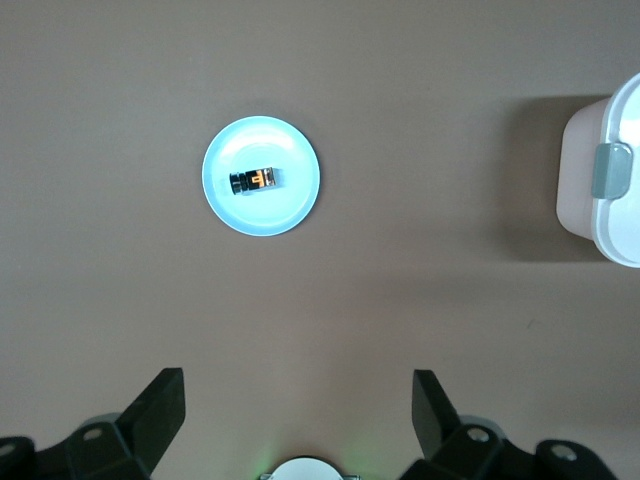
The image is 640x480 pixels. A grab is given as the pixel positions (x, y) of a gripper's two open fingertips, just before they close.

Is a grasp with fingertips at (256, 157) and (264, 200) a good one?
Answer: Yes

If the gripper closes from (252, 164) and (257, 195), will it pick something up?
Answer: Yes

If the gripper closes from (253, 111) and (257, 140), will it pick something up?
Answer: Yes

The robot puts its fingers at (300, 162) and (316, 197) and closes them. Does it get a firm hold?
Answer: No

